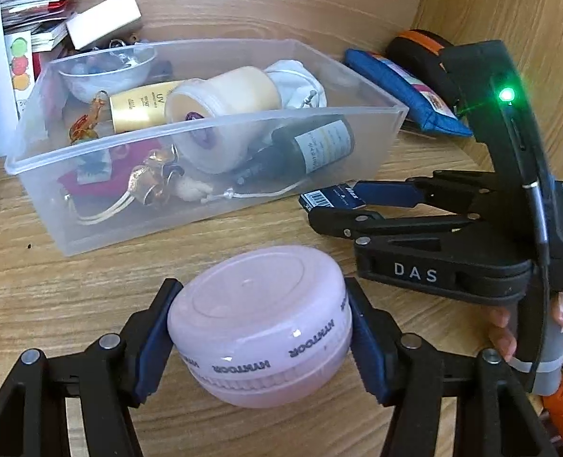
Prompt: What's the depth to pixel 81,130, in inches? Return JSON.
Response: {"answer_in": 7.3}

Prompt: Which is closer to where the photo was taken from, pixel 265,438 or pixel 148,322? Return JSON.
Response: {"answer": "pixel 148,322"}

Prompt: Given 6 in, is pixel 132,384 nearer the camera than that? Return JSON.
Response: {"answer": true}

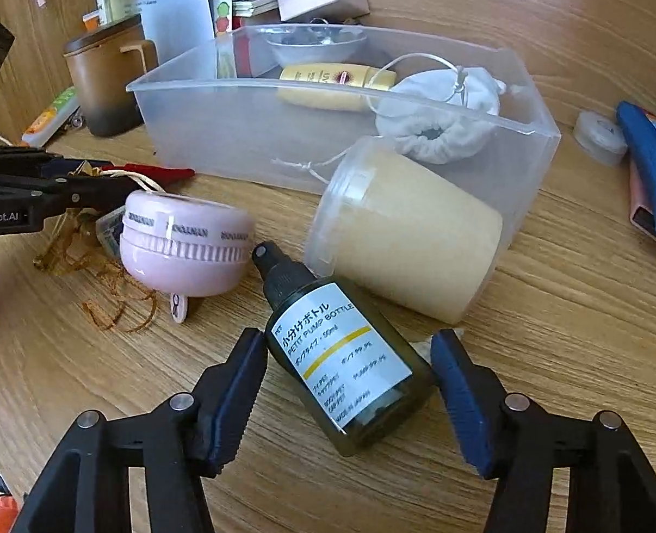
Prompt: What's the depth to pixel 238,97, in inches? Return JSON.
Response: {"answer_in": 6.3}

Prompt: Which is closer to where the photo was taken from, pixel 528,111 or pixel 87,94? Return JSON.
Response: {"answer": "pixel 528,111"}

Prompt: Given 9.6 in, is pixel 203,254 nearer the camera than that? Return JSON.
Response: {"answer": true}

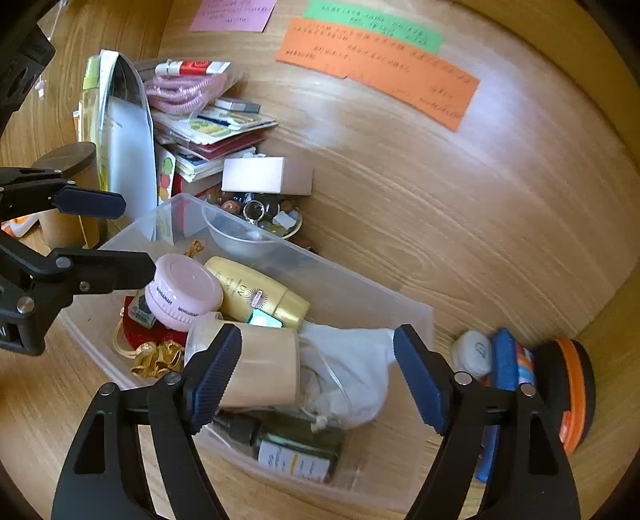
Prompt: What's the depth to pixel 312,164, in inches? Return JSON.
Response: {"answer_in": 10.3}

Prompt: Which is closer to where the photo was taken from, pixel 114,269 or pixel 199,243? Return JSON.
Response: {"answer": "pixel 114,269"}

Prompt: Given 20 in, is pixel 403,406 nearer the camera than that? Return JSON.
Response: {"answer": true}

